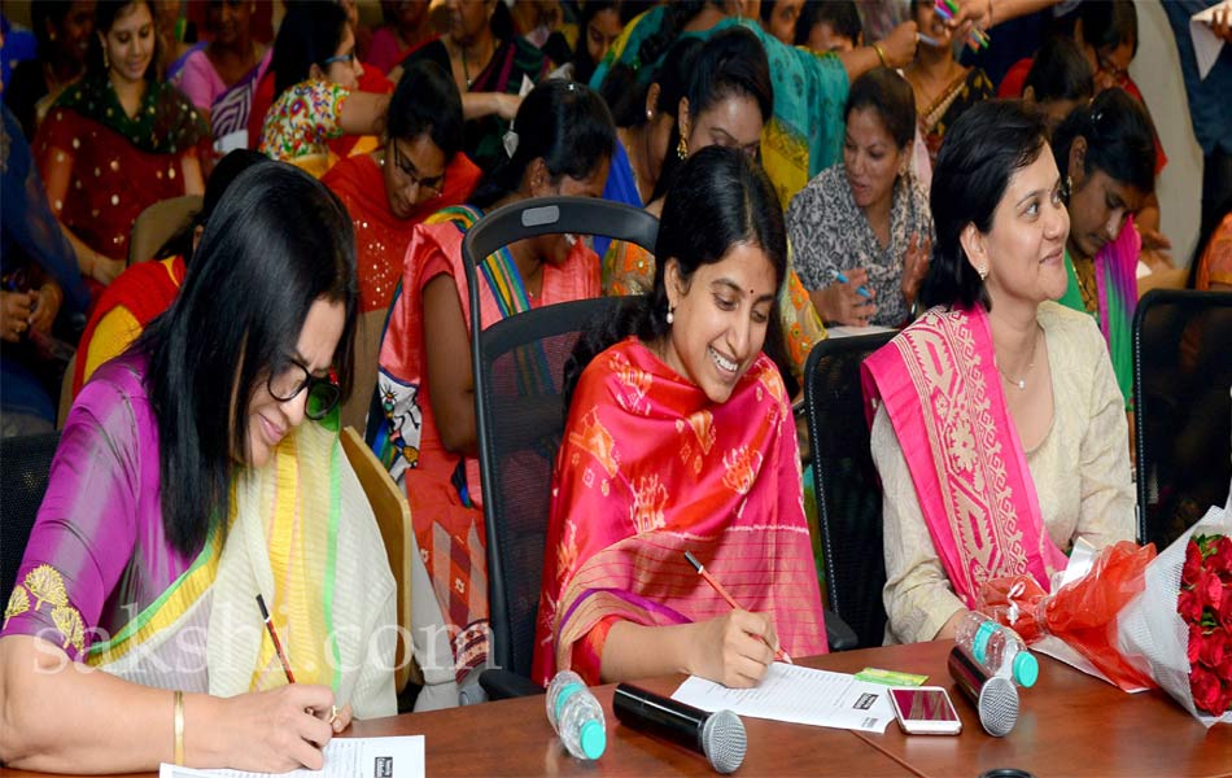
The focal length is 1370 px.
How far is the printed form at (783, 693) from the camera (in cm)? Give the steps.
Edges: (678, 686), (895, 714)
Real size ≈ 26.8 cm
Size in the image = √((895 − 678)² + (714 − 686)²) = 219 px
Distance from the camera = focal length × real size / size in the image = 1370 × 26.8 / 219 = 167.7 cm
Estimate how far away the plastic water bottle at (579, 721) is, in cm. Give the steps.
Edges: (555, 675), (599, 759)
Real size ≈ 10.6 cm
Size in the image = √((599 − 555)² + (759 − 675)²) = 95 px
Distance from the camera = focal length × real size / size in the image = 1370 × 10.6 / 95 = 152.9 cm
